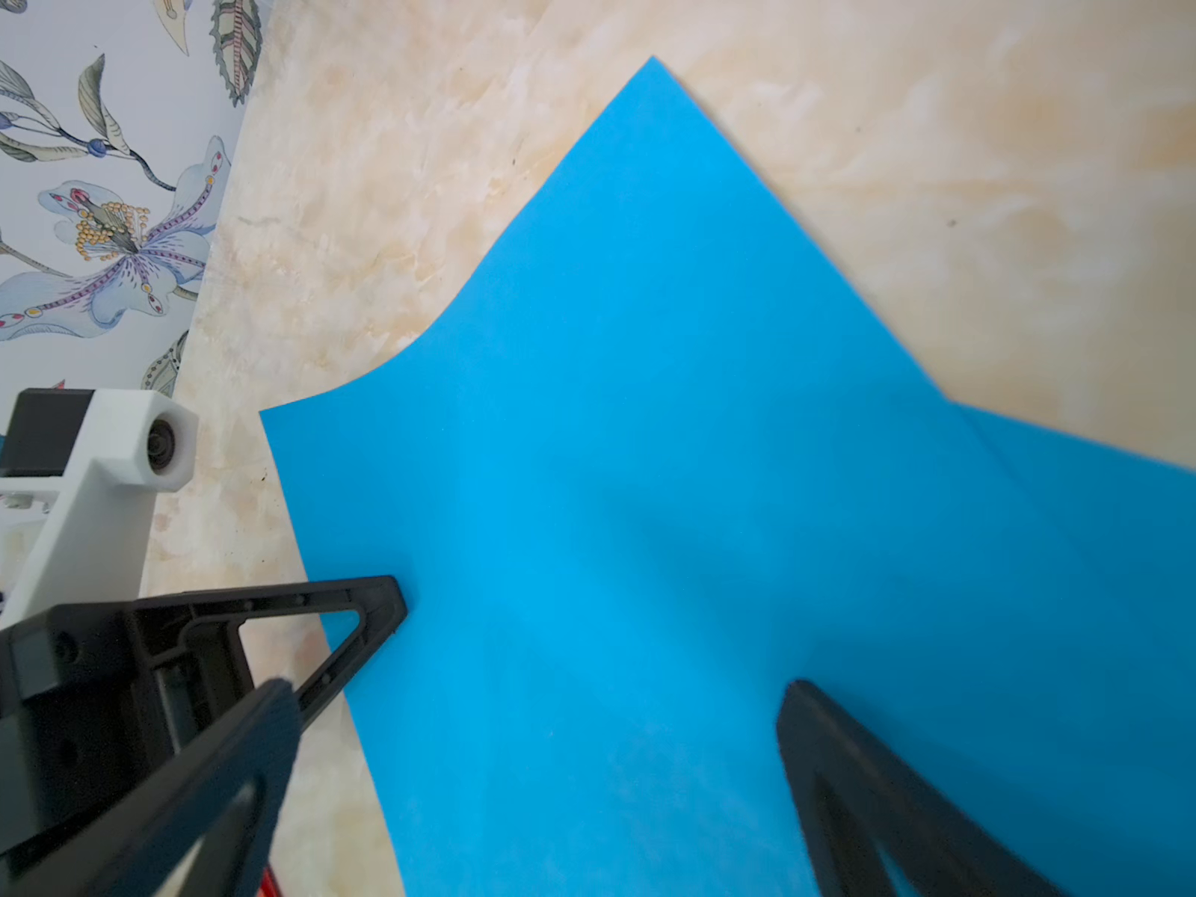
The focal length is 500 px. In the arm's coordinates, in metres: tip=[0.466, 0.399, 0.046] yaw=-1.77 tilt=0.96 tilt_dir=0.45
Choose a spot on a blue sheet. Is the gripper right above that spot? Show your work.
Blue sheet: pixel (676, 499)
Spot straight below the gripper: (627, 694)
Gap right in the image ≈ 0.016 m
Gap up in the image ≈ 0.042 m
Image right, in the arm's axes = (cos(yaw), sin(yaw)) = (cos(-1.77), sin(-1.77)) = (-0.198, -0.980)
Image up, in the arm's axes = (-sin(yaw), cos(yaw)) = (0.980, -0.198)
Move = gap right · image right + gap up · image up = 0.016 · (-0.198, -0.980) + 0.042 · (0.980, -0.198) = (0.038, -0.024) m
Target = tip + move = (0.466, 0.399) + (0.038, -0.024) = (0.504, 0.375) m
Distance to move = √(0.038² + (-0.024)²) = 0.045 m
Lined up (within 0.02 m)? 0.045 ≥ 0.02, so no
